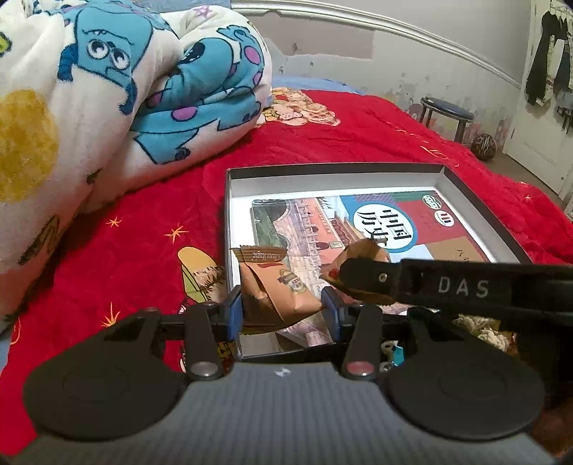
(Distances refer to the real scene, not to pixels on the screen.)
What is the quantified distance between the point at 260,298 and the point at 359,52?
54.19 inches

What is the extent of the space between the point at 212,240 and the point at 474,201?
337 millimetres

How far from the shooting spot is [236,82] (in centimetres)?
34.9

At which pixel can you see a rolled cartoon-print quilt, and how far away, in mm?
(125, 82), 211 mm

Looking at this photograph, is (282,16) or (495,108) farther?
(495,108)

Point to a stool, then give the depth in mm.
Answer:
[448, 111], 1011 mm

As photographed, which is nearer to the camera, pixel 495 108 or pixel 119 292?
pixel 119 292

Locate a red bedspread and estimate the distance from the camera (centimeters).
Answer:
(358,132), 48.2 centimeters

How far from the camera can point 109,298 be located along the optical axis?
0.190 meters

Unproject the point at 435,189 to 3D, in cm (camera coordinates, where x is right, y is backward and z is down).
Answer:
(23.0, -35.4, -5.8)

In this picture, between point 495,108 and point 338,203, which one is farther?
point 495,108

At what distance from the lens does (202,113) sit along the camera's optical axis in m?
0.336

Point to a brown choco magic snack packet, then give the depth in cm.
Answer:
(274, 286), 13.3 cm

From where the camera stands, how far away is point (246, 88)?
355 mm

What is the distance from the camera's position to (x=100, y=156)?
0.210m

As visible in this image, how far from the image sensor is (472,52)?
1.215 metres

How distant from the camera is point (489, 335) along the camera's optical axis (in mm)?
163

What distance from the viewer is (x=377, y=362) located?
63mm

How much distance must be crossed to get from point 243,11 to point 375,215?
41.64 inches

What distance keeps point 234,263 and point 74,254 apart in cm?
17.6

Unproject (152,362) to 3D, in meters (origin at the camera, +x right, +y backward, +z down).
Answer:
(-0.035, -0.058, 0.036)
